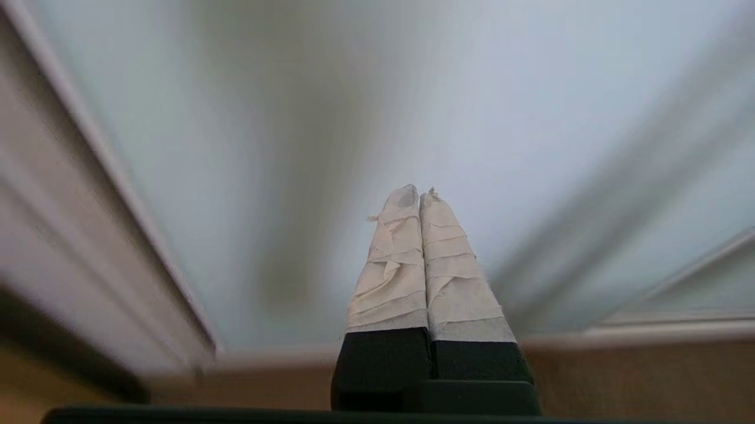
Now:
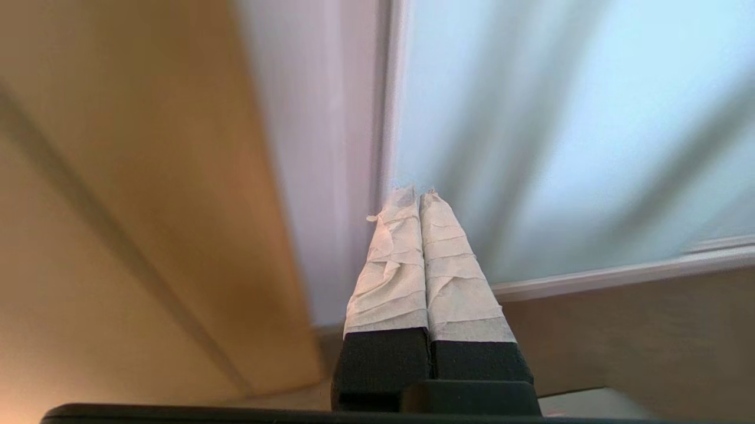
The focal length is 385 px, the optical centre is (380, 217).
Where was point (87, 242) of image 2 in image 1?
out of view
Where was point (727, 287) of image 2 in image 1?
[649, 360]
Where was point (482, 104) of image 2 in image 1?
[259, 149]
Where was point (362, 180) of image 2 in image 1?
[105, 226]
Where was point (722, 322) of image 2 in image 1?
[633, 402]
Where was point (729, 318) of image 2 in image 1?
[642, 398]
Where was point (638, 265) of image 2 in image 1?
[546, 331]
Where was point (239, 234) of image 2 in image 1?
out of view
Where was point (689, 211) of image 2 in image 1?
[597, 288]
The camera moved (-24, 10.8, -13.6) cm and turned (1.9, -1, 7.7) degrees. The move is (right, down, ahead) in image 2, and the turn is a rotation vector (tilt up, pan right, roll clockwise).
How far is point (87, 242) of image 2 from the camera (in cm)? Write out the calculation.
In image 1: out of view, so can't triangulate
Estimated depth ≈ 33.5 cm
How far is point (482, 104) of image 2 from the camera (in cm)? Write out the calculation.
In image 1: (259, 149)
Lens distortion: small
Corrected for the turn = (259, 149) rotated by (-1.9, 1, -7.7) degrees = (260, 179)
Shift in x = 260 - 482 = -222 px
Pixels from centre = 260 - 380 = -120 px
Depth = (focal length × move right - pixels from centre × move ahead) / shift = (385 × (-24) - (-120) × (-13.6)) / (-222) = (-9240 - 1632) / (-222) = -10872 / (-222) = 49.0 cm
